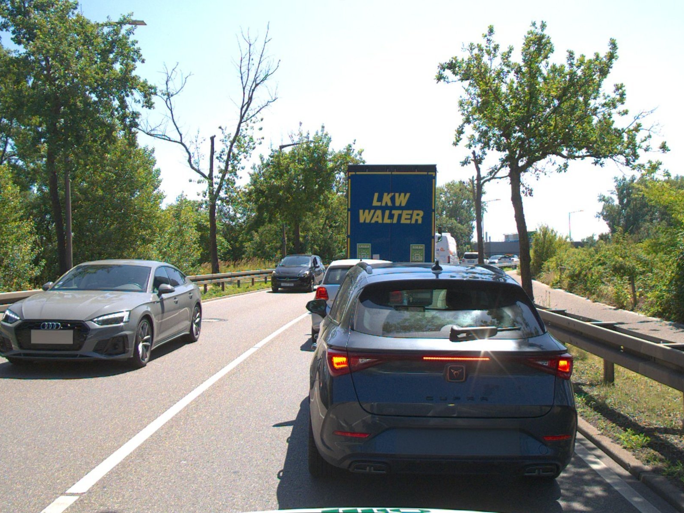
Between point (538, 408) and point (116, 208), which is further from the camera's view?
point (116, 208)

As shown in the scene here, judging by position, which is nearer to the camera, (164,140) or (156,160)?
(164,140)

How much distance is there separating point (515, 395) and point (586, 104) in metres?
14.0

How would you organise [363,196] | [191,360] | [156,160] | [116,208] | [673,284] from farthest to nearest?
[156,160] > [116,208] > [363,196] > [673,284] > [191,360]

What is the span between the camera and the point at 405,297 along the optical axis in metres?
4.33

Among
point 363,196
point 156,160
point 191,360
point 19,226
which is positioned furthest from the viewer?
point 156,160

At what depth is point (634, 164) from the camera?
13814 millimetres

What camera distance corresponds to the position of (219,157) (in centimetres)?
2738

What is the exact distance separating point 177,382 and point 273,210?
32.9 meters

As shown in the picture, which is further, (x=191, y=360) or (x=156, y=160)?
(x=156, y=160)

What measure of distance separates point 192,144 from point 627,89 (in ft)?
55.1

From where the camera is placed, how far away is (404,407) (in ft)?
12.4

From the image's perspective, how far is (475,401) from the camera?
3835mm

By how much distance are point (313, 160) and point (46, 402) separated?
3280 centimetres

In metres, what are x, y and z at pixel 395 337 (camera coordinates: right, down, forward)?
(0.31, 0.45, 4.06)

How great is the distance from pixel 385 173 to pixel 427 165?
121 cm

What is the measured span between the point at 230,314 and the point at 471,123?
24.7ft

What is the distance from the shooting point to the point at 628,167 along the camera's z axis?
1393cm

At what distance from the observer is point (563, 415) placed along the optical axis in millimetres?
3787

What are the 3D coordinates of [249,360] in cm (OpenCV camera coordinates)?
(-137, 147, 1029)

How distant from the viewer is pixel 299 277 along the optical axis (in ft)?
93.0

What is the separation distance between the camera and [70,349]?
936 cm

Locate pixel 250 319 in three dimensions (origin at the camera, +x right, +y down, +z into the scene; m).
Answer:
(-2.17, 1.42, 16.35)
